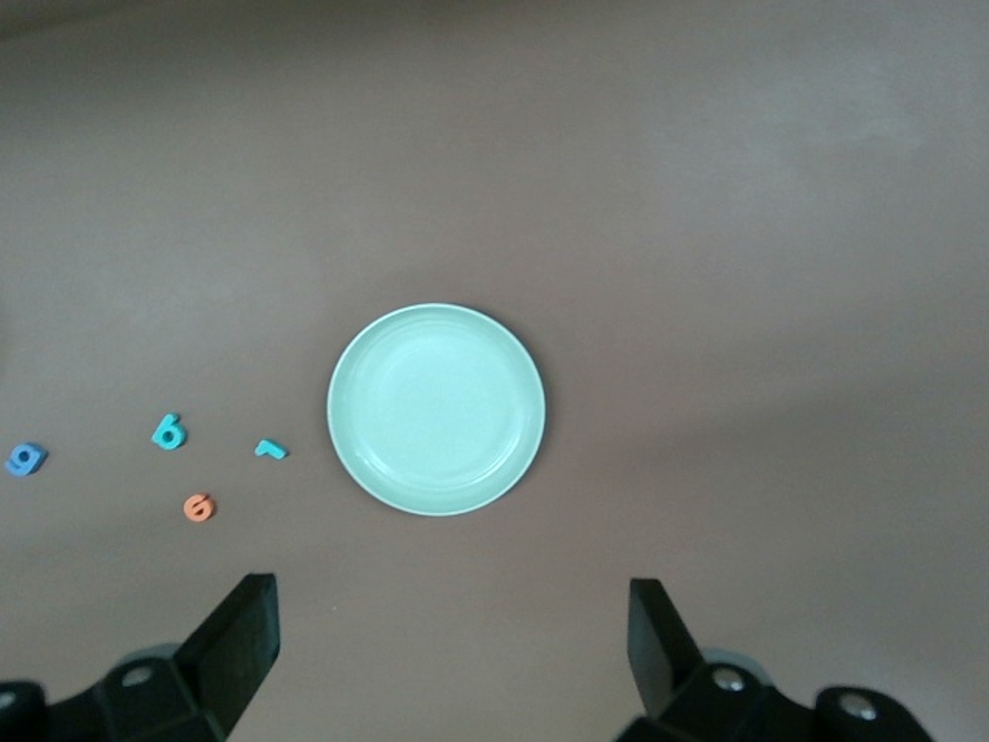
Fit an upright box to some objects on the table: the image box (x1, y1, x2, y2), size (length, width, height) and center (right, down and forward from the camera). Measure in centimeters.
1. turquoise plate: [328, 303, 545, 516]; [19.7, 19.5, 1.9]; [-5.3, 3.8, 56.7] cm

